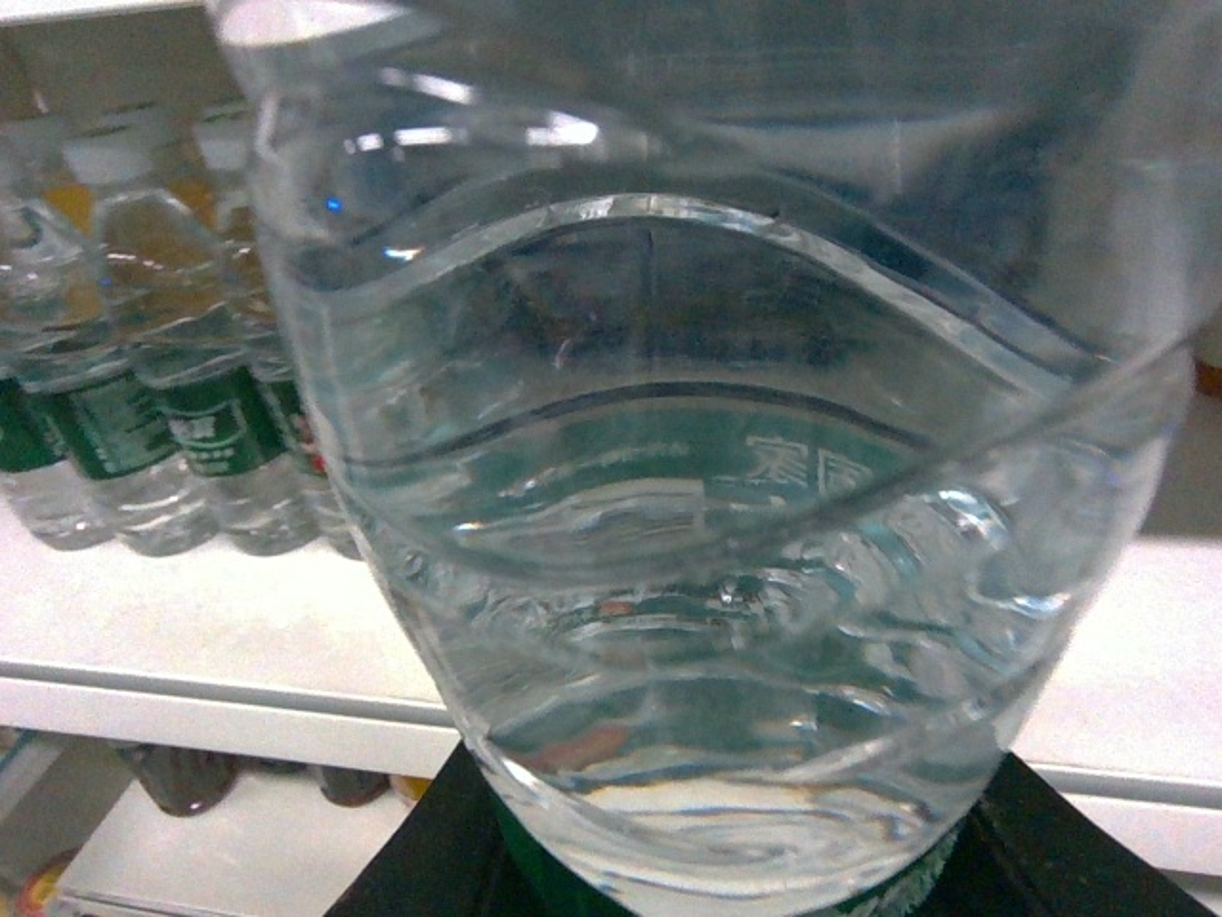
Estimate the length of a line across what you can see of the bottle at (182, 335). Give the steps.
Physical size ≈ 22.4 cm
Endpoints: (112, 128), (256, 553)
Apparent size = √((256 − 112)² + (553 − 128)²) = 449 px
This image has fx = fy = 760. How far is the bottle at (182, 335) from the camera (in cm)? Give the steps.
Depth = focal length × physical size ÷ apparent size = 760 × 22.4 ÷ 449 = 37.9 cm
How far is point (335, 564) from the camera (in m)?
0.429
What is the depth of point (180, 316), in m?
0.353
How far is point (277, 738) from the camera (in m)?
0.359
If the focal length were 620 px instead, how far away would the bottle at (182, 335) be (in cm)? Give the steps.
Depth = focal length × physical size ÷ apparent size = 620 × 22.4 ÷ 449 = 30.9 cm
